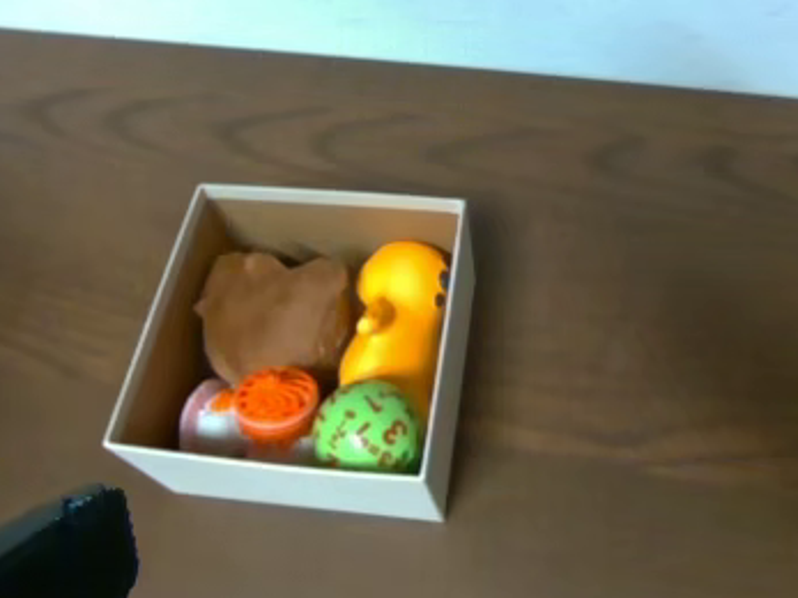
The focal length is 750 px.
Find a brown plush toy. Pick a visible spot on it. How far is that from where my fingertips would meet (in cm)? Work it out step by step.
Where the fingertips would meet: pixel (474, 554), depth ≈ 9.5 cm
Brown plush toy: pixel (270, 307), depth ≈ 48.5 cm
Ahead = object depth − fingertip depth = 48.5 − 9.5 = 39.0 cm
Right of the fingertips ≈ -13.4 cm
Down from the fingertips ≈ -1.7 cm
Total distance = √(ahead² + right² + down²) = √(39.0² + (-13.4)² + (-1.7)²) = 41.3 cm
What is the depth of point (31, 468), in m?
0.520
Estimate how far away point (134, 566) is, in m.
0.100
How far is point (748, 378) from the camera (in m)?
0.523
